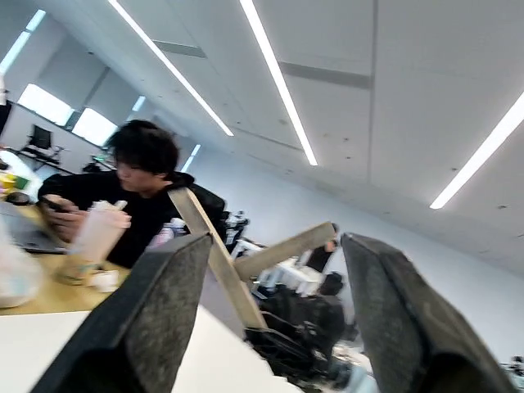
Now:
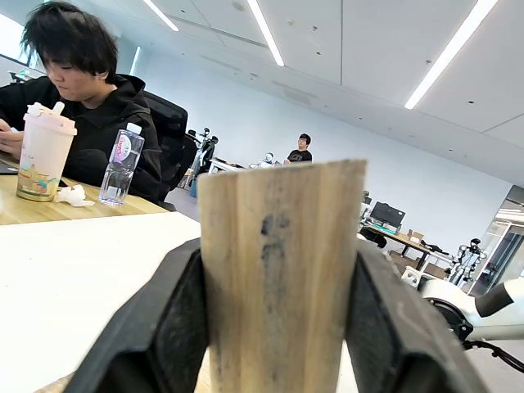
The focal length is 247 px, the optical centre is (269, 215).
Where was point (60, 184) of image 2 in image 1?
[99, 268]
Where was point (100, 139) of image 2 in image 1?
[146, 225]
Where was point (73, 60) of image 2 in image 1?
[141, 162]
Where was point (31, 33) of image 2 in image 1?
[114, 141]
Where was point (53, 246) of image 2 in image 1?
hidden
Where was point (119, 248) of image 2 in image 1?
hidden
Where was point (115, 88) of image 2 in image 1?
[169, 183]
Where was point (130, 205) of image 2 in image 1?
hidden
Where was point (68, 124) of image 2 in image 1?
[123, 218]
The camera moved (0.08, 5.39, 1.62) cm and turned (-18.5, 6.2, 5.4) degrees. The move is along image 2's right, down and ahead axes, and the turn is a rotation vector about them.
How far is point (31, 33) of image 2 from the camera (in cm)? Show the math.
In image 1: (114, 141)
Lens distortion: too large to triangulate
Estimated depth ≈ 63.7 cm
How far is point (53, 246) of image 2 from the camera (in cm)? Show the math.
In image 1: hidden, so can't triangulate
Estimated depth ≈ 39.3 cm
